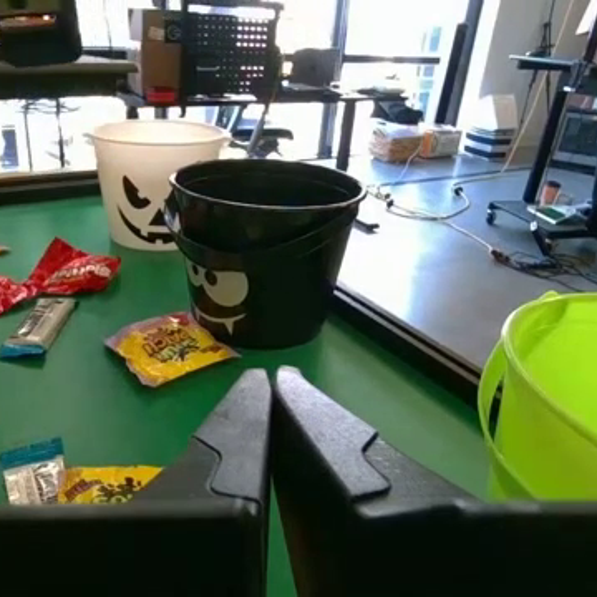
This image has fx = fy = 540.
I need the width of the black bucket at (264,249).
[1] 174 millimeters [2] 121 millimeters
[2] 121 millimeters
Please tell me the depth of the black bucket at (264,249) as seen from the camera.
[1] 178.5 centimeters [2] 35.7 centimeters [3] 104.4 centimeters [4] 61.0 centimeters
[2] 35.7 centimeters
